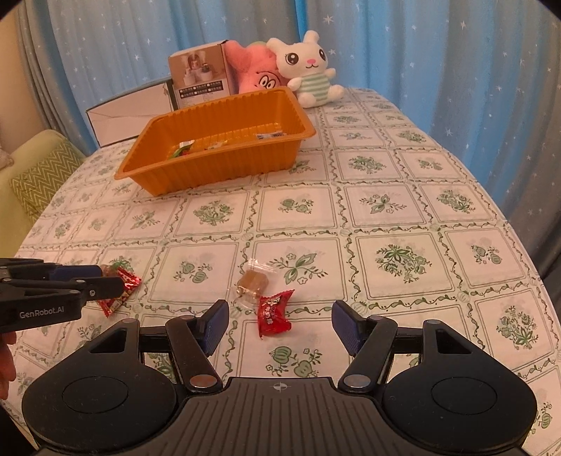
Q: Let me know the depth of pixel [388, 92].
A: Close to 68.0 cm.
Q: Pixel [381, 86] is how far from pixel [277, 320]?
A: Somewhere around 79.2 cm.
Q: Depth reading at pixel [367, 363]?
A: Maybe 6.4 cm.
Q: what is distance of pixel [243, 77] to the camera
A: 51.7 cm from the camera.
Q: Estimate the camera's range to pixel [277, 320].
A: It's 18.9 cm away.
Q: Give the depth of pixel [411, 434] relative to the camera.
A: Roughly 3.7 cm from the viewpoint.
